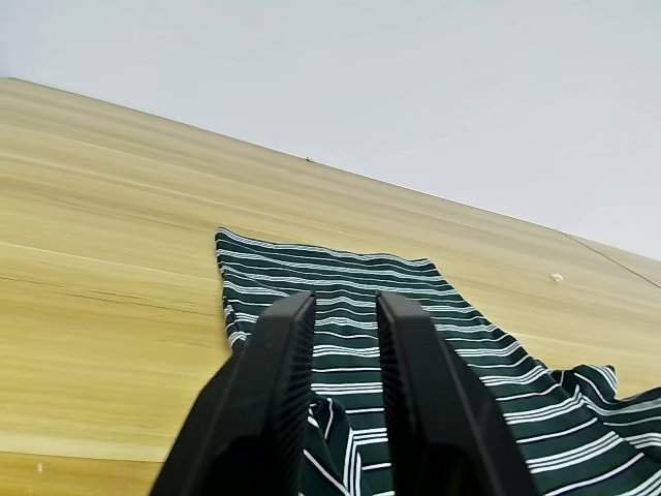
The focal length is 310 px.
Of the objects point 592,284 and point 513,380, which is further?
point 592,284

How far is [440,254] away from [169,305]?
407 mm

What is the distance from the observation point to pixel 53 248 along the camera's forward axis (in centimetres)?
24.9

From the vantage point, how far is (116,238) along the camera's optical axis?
285 mm

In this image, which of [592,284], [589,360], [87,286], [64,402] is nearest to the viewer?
[64,402]

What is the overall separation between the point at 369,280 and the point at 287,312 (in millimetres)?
293

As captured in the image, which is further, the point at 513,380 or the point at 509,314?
the point at 509,314

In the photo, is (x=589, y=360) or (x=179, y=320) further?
(x=589, y=360)

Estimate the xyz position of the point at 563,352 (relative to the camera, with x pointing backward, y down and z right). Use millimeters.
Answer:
(-368, 101, 268)

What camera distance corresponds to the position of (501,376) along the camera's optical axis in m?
0.287

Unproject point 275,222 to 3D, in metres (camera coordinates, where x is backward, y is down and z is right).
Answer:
(-0.416, -0.059, -0.080)

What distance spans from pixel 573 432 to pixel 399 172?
27.35 inches

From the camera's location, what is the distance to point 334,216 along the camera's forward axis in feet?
1.653

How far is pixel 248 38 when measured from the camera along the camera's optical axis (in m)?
0.630

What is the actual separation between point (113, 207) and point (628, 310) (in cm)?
81.7

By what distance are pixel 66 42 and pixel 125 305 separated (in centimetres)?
71.0

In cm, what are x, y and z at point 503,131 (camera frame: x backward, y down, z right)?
(-79.5, -34.3, 42.7)

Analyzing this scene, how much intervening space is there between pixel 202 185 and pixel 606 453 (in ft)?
1.707

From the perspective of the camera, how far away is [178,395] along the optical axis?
18.4 centimetres

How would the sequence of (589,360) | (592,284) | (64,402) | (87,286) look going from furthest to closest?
1. (592,284)
2. (589,360)
3. (87,286)
4. (64,402)

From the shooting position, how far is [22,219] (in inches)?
10.48

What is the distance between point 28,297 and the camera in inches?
8.09

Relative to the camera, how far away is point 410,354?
0.065 metres
